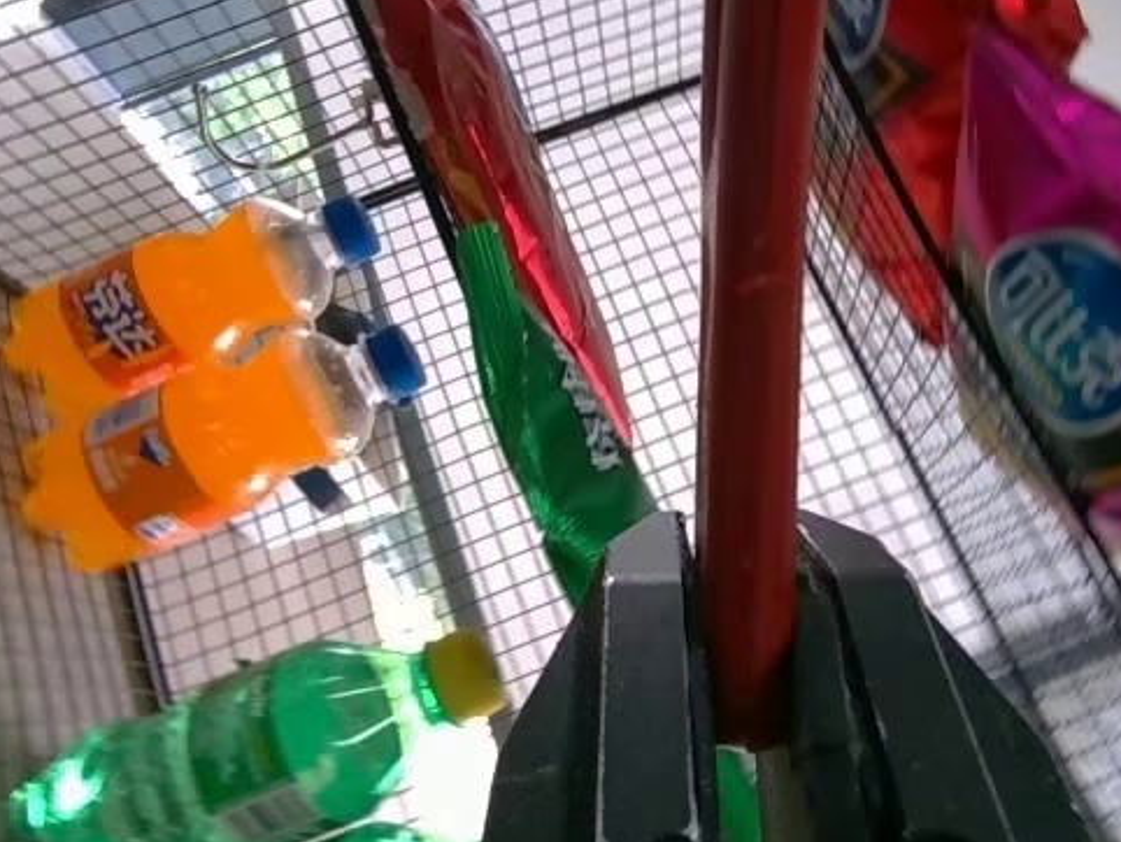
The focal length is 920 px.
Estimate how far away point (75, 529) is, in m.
0.356
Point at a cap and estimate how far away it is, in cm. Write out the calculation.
Location: (345, 217)
Endpoints: (335, 197), (366, 260)
Apparent span = sqrt((366 - 335)^2 + (260 - 197)^2) = 70 px
Actual span: about 3.0 cm
Depth = focal length * actual span / apparent span = 920 * 3.0 / 70 = 39.4 cm
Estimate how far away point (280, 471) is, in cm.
36.7
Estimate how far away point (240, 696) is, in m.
0.288
